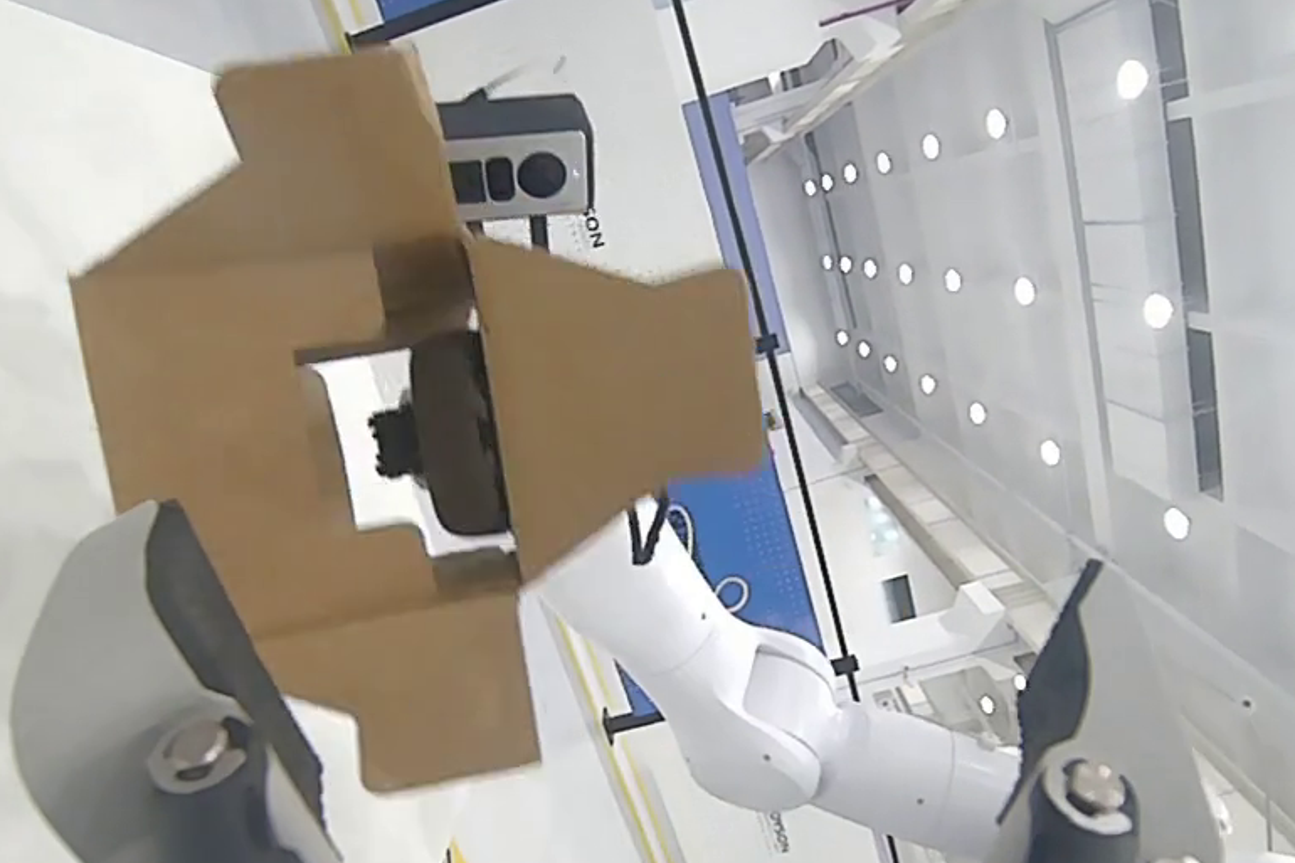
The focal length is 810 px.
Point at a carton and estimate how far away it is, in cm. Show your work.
Location: (330, 243)
Endpoints: (148, 228), (572, 545)
Size in the image = sqrt((572 - 148)^2 + (545 - 228)^2) = 529 px
Physical size: about 10.1 cm
Depth = focal length * physical size / size in the image = 810 * 10.1 / 529 = 15.5 cm
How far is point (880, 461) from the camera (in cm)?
698.6
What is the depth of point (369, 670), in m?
0.172
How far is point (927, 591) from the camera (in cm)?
655.1
